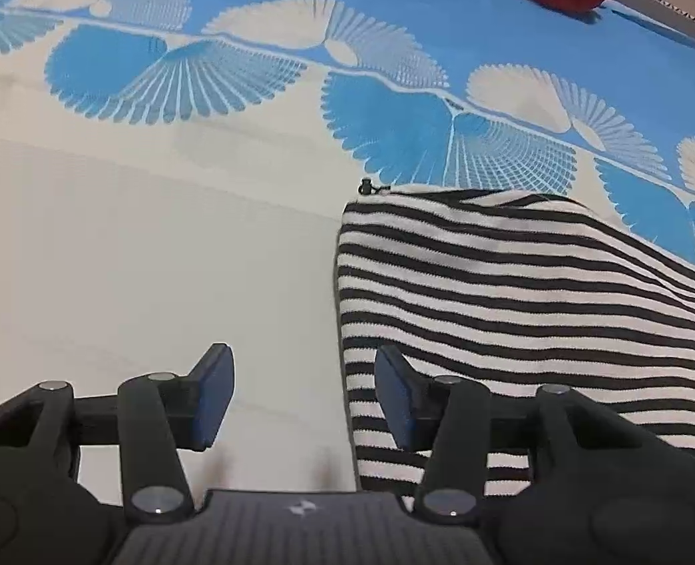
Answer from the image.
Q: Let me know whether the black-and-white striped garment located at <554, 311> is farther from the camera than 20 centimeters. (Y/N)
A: Y
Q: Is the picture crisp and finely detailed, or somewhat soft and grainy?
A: Somewhat soft and grainy
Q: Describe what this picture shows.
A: A dark robotic gripper hovers over a black-and-white striped fabric item lying on a white and blue surface with fan-shaped patterns.
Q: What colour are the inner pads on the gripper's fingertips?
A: Dark blue
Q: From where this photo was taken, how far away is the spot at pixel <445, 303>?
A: around 33.1 centimeters
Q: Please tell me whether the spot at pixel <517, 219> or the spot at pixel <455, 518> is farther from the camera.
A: the spot at pixel <517, 219>
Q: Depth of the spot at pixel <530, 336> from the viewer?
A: around 32.4 centimeters
